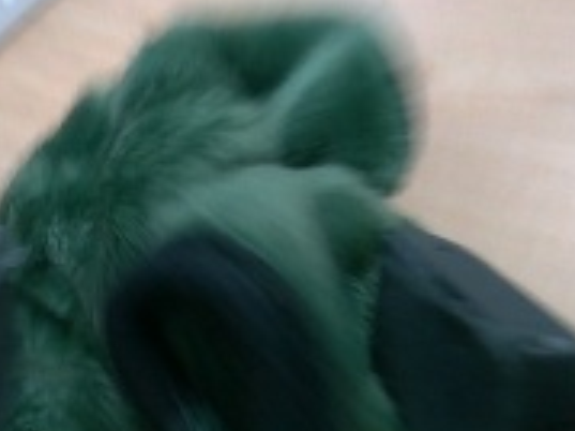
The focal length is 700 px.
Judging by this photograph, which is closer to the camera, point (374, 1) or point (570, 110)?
point (570, 110)

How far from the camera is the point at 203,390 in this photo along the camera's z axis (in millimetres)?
87

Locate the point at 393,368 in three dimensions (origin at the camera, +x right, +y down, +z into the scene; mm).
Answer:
(13, 20, 93)

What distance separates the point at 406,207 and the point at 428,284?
0.147 meters

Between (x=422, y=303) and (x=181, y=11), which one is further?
(x=181, y=11)

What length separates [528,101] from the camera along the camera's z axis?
0.260 meters

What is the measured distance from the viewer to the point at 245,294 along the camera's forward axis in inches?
3.19

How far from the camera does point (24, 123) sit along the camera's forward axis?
0.906 feet

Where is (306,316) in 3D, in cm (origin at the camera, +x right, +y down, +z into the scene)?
(0.2, 1.2, 8.2)

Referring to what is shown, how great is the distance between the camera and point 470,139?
250 mm

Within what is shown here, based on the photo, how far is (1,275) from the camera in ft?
0.273

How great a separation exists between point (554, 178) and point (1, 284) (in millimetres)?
192

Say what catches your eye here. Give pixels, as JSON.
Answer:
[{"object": "cloth", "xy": [213, 159]}]

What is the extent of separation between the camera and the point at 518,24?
28.8cm

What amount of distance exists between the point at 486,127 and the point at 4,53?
0.690 feet

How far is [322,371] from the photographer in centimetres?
8.2
